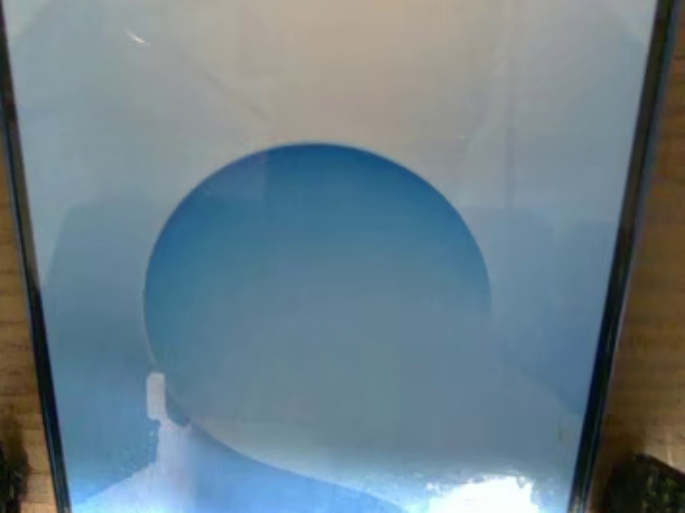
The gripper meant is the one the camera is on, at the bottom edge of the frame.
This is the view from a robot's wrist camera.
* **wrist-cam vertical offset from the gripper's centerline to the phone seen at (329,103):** 56 mm up
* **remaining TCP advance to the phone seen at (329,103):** 8 mm
